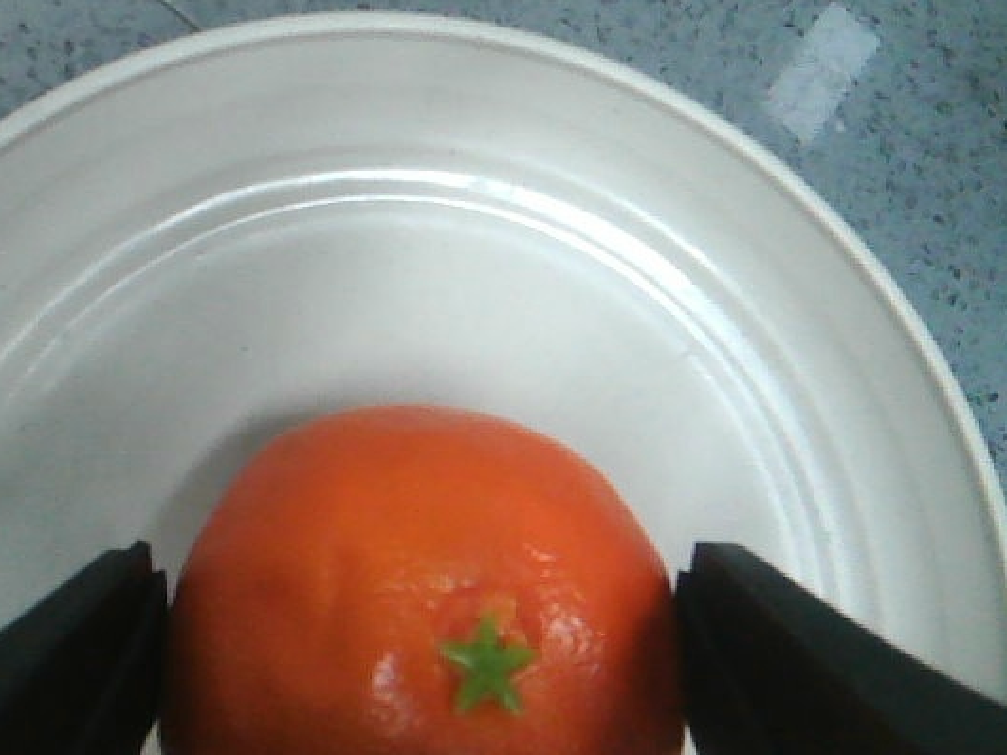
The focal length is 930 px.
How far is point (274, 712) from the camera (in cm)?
9.7
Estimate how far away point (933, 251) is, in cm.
20.1
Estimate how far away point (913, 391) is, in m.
0.164
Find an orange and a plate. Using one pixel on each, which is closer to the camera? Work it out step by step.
Orange: at (429, 645), depth ≈ 9.6 cm
Plate: at (384, 209), depth ≈ 16.7 cm
Compare the depths: 9.6 < 16.7
Answer: orange
